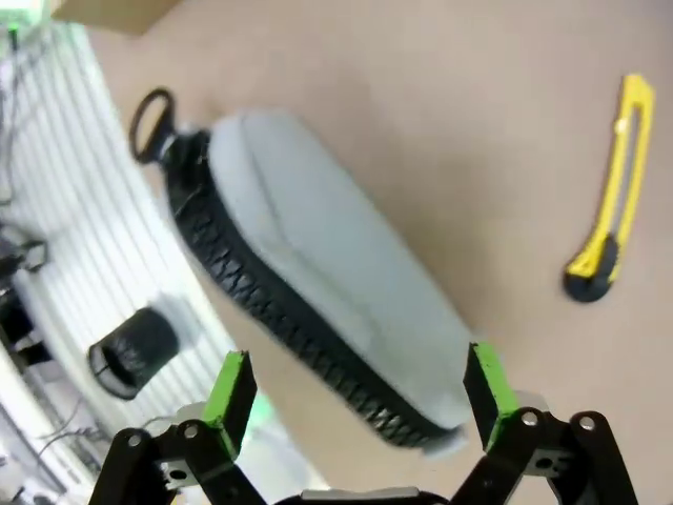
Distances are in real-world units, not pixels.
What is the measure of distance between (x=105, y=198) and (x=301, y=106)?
346mm

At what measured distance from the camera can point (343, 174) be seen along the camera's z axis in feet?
0.678

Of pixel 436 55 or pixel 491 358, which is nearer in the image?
pixel 491 358

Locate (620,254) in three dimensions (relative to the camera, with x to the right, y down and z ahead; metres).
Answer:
(0.184, -0.004, 0.200)

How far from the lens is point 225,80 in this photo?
0.708 ft

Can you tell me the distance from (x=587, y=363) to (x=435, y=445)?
134 mm

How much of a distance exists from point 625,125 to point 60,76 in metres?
0.613

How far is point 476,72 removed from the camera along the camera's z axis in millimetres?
188

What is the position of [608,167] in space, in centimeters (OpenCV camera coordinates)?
(16.5, -5.6, 18.8)

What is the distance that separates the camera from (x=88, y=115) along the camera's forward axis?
0.393 metres

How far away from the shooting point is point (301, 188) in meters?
0.179

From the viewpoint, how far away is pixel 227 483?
0.076 meters

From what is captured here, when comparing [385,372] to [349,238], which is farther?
[349,238]

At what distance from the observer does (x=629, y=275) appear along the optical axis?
0.670 feet

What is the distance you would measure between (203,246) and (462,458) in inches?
10.22

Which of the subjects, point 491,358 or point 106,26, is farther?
point 106,26

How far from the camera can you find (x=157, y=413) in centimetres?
53.0

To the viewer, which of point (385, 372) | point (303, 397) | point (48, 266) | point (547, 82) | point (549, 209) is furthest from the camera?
point (48, 266)

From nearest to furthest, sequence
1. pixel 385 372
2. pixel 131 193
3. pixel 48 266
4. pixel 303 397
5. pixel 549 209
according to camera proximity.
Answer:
pixel 385 372 → pixel 549 209 → pixel 303 397 → pixel 131 193 → pixel 48 266

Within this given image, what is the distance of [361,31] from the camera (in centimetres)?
19.3

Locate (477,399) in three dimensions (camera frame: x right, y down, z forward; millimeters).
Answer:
(47, 46, 117)

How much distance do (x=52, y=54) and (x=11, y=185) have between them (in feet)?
0.742

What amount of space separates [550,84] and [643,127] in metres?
0.069
